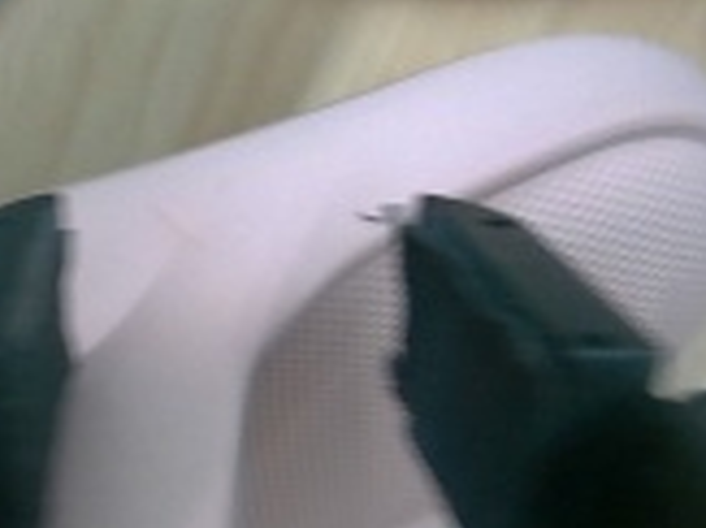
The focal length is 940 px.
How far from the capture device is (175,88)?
9.43 inches

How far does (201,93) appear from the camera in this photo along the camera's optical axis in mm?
241

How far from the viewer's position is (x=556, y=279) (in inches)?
3.86

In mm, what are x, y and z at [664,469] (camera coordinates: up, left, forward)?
(-17, -24, 80)

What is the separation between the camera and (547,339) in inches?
3.39

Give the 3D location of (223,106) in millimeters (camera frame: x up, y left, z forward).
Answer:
(40, 34, 240)

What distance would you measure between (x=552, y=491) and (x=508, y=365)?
0.01 m

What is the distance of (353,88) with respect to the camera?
252mm

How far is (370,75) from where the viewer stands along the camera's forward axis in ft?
0.84

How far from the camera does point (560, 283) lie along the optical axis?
9.6cm

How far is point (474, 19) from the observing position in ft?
0.89

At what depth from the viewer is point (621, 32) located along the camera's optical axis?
0.28m

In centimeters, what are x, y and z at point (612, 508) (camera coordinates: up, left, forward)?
(-2.2, -2.2, 8.7)
